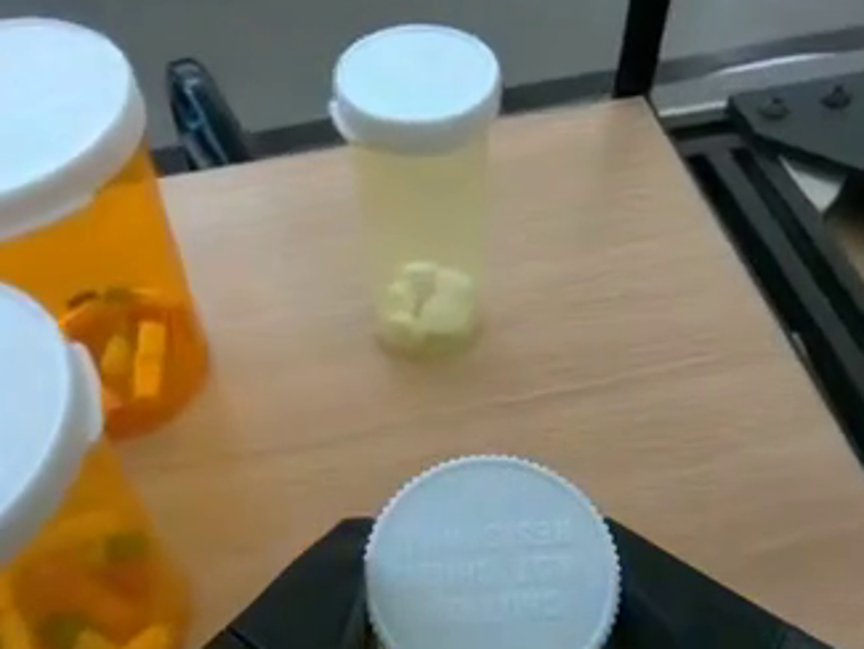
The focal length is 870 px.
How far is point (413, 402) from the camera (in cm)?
17.3
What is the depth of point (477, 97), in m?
0.128
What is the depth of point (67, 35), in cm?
13.1
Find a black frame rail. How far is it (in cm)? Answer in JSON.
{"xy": [854, 323], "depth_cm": 21.9}
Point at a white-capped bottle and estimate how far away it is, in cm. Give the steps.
Position in the image: (495, 583)
Edges: (365, 590), (620, 590)
Apparent size = 620 − 365 = 255 px
True size ≈ 2.4 cm
Depth = focal length × true size ÷ apparent size = 870 × 2.4 ÷ 255 = 8.2 cm
